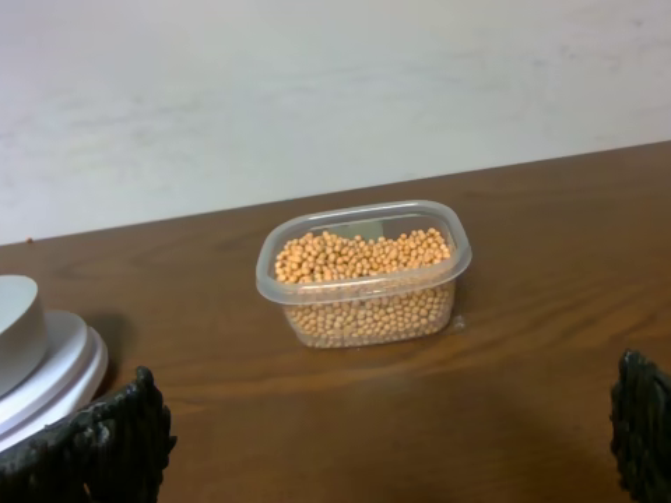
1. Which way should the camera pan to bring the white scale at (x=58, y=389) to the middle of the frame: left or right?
left
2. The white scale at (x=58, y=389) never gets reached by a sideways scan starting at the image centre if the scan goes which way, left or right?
right
